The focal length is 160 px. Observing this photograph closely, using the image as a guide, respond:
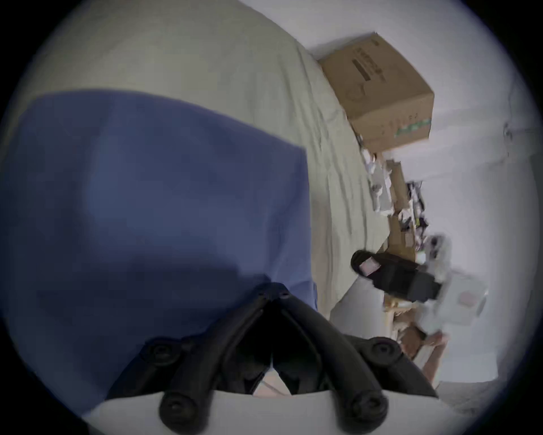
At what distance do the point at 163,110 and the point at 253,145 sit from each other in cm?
8.0

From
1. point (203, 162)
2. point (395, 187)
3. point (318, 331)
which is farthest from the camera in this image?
point (395, 187)

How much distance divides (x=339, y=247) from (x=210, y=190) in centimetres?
20.1

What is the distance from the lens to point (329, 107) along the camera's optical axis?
1.119 ft

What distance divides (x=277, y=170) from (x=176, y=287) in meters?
0.126

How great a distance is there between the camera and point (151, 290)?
0.211 ft

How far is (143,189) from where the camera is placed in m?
0.069

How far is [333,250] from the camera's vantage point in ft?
0.687

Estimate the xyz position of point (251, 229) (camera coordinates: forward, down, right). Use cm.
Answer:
(11.9, 0.8, -1.5)

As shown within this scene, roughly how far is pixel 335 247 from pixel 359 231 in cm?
14.4

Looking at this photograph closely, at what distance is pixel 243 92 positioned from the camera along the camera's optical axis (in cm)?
13.3

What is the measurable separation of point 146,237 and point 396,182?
1.755m

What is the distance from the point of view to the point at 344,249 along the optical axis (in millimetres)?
238

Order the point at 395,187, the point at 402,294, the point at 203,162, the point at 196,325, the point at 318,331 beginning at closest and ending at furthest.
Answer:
the point at 318,331
the point at 196,325
the point at 203,162
the point at 402,294
the point at 395,187

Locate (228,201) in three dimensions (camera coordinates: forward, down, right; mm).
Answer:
(107, -11, -30)

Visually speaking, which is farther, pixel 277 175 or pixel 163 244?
pixel 277 175

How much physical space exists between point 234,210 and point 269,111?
0.415 feet

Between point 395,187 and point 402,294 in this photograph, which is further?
point 395,187

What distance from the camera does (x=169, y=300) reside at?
70 millimetres

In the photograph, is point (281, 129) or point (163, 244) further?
point (281, 129)

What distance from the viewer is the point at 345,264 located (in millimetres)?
238

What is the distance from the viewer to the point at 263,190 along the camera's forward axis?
132mm

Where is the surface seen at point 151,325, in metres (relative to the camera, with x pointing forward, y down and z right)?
(0.058, 0.059, -0.066)
